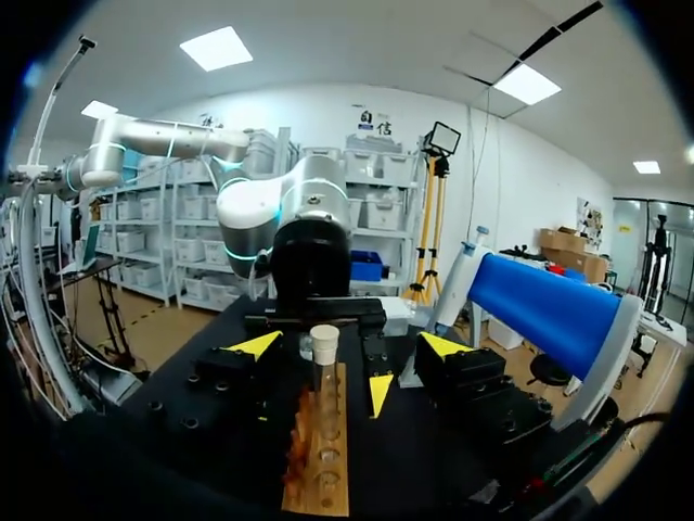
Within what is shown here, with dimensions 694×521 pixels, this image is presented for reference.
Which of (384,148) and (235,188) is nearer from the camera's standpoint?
(235,188)

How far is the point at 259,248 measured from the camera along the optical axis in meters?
0.34

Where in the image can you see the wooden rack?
(317, 475)

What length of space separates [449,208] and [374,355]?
8.248ft

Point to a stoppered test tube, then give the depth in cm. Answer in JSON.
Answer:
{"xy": [323, 382], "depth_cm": 15.6}

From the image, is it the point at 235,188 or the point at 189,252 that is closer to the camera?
the point at 235,188

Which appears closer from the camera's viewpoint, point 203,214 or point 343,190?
point 343,190

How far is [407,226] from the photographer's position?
2210 millimetres

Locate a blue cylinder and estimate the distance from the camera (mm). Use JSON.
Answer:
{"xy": [542, 313], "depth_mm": 152}

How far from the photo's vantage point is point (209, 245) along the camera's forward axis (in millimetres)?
1853

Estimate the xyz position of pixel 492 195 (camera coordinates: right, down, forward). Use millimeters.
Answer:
(1733, -714, 2366)

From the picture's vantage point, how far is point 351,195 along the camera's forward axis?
216.0 centimetres

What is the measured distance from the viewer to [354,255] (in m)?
2.29

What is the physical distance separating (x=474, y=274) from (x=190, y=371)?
52.0 cm

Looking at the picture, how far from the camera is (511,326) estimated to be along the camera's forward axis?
0.19 metres

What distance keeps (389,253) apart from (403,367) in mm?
2013

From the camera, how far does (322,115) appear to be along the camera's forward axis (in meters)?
2.18

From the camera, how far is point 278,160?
1.74 meters

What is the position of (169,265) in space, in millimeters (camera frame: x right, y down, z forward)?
(-2149, 134, 2070)

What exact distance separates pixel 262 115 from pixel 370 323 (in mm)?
2768
